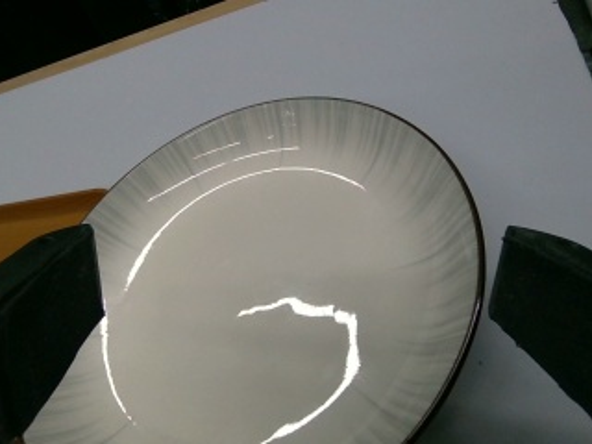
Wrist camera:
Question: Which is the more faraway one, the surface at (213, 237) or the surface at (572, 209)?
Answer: the surface at (213, 237)

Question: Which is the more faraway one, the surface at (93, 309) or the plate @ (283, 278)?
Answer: the plate @ (283, 278)

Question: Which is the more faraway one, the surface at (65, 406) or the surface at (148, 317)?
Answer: the surface at (148, 317)

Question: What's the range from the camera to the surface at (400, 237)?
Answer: 16.1 centimetres

